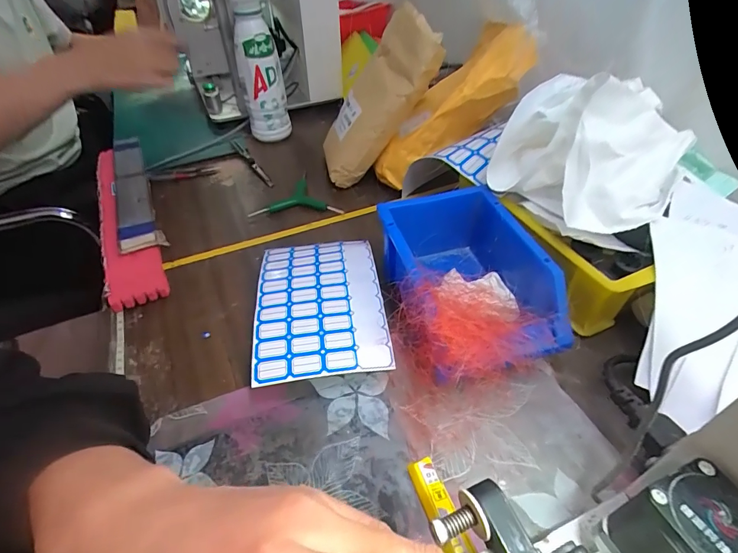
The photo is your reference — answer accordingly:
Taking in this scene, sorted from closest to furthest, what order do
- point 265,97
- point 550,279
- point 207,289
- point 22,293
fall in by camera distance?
point 550,279, point 207,289, point 265,97, point 22,293

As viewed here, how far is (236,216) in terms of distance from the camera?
22.80 inches

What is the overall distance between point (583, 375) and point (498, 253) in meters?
0.137

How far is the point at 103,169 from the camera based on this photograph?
60.8 centimetres

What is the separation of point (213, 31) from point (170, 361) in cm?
53.6

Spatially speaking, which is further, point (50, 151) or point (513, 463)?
point (50, 151)

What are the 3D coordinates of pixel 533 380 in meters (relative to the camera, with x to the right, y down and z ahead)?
(0.143, 0.091, 0.352)

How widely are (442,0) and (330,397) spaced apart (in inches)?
28.32

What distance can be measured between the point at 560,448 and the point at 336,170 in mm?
421

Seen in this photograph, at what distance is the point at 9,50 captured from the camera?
60.5cm

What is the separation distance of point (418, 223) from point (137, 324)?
31.0 cm

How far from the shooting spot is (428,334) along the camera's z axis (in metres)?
0.307

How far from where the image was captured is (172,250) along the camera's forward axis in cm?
57.3

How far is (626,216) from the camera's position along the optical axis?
1.182 ft

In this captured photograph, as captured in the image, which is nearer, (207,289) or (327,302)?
(327,302)

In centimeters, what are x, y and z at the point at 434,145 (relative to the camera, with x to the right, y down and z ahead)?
(8.8, -17.6, 54.0)

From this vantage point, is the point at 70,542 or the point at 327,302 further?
the point at 327,302

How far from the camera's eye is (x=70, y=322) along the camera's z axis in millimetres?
787

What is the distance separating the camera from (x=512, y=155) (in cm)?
41.7

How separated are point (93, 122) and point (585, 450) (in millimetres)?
1213

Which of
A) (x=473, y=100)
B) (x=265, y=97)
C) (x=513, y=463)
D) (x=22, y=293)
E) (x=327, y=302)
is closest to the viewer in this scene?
(x=513, y=463)

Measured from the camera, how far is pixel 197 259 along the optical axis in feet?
1.584

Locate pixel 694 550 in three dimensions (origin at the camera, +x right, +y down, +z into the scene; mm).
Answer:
(136, 115, 169)
